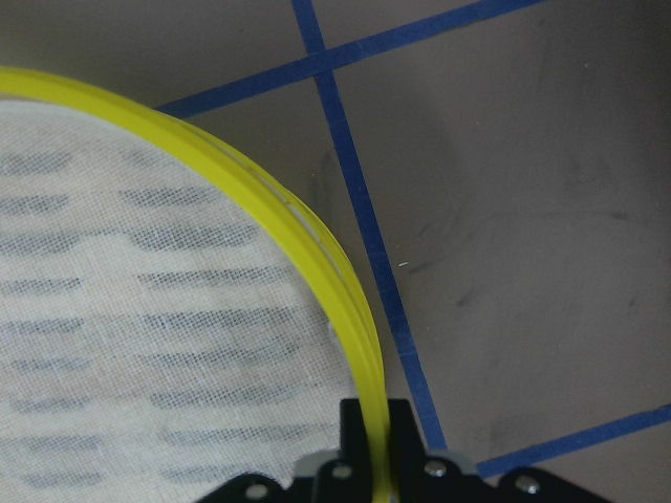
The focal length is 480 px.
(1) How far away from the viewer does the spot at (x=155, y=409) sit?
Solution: 6.5 in, roughly.
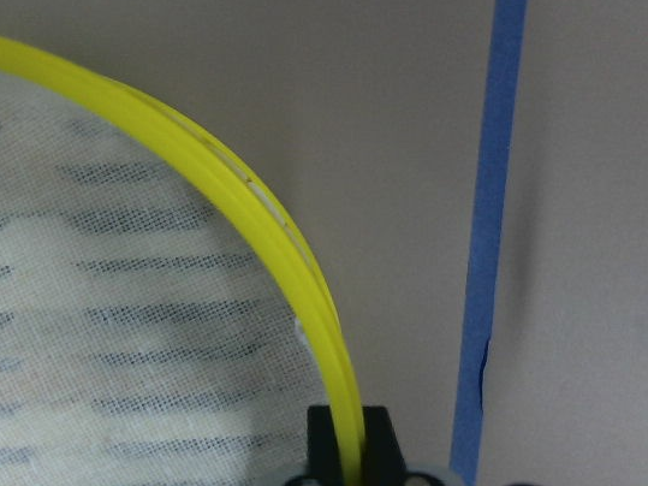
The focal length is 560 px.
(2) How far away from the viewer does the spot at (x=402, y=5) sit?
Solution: 7.0 in, roughly.
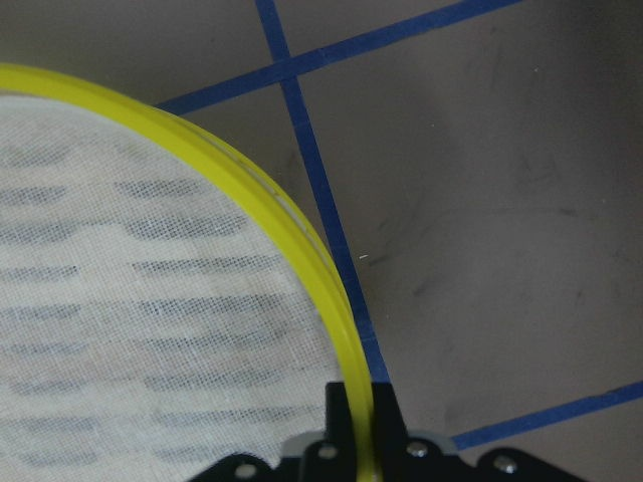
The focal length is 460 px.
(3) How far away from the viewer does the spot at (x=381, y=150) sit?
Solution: 10.4 in, roughly.
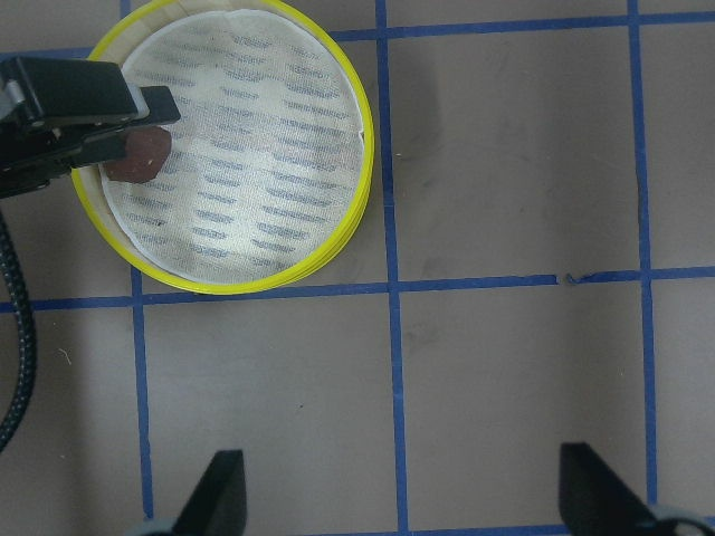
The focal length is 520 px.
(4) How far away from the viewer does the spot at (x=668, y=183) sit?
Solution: 19.0 in, roughly.
